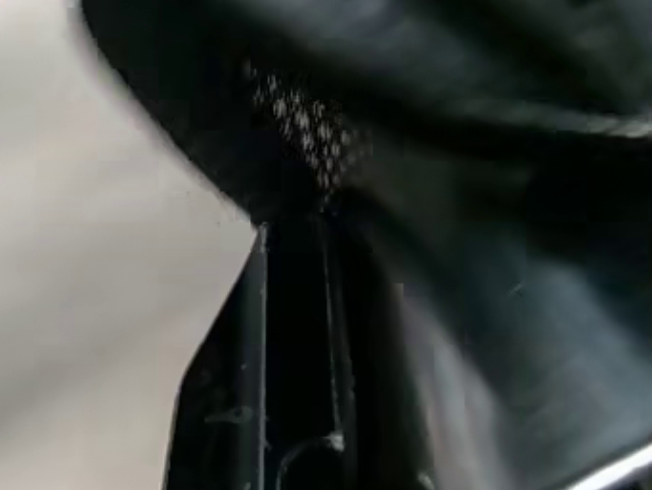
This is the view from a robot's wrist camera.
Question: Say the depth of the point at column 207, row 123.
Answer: 4.1 inches

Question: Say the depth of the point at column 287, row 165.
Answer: 4.0 inches

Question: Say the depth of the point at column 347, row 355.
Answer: 2.5 inches

